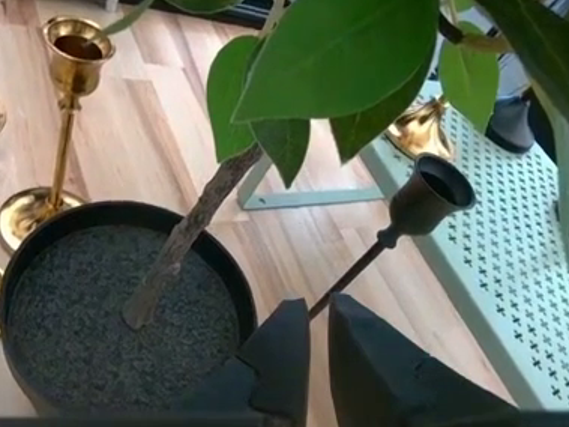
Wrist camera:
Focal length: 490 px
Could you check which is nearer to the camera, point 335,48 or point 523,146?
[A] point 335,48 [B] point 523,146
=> [A]
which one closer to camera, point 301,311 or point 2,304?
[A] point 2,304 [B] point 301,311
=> [B]
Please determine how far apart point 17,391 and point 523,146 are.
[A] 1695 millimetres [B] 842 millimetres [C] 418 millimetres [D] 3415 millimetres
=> [C]
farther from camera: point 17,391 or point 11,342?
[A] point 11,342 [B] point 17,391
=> [B]
